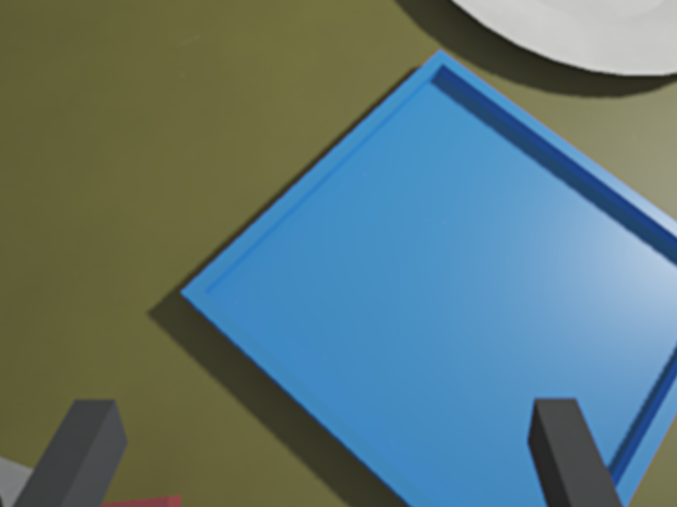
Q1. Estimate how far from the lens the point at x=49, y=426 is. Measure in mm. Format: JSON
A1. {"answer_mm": 241}

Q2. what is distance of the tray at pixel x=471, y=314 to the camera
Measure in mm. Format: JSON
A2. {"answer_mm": 274}

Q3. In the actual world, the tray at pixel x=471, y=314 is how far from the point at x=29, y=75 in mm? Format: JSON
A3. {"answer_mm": 257}

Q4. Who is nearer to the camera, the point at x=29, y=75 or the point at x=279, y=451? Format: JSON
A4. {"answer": "point at x=279, y=451"}

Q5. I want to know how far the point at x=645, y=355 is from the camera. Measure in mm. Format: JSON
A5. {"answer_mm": 275}

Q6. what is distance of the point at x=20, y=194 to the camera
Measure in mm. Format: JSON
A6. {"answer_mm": 275}

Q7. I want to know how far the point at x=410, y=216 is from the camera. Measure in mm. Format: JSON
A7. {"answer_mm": 289}

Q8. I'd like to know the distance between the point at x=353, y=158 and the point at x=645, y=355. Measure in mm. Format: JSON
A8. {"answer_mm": 172}

